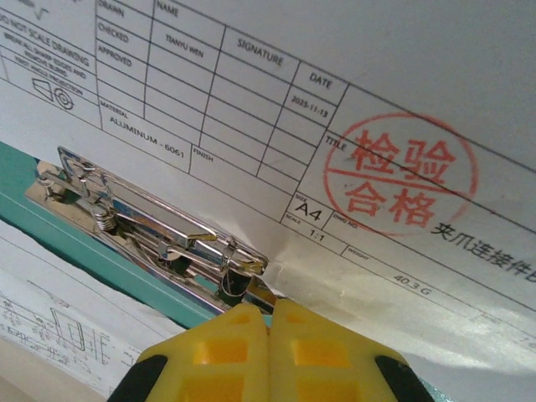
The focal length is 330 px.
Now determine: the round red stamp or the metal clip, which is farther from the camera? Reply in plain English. I think the metal clip.
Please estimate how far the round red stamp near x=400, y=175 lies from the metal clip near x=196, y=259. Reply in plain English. The distance is about 6.9 cm.
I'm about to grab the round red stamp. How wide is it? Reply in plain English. 2.7 cm wide.
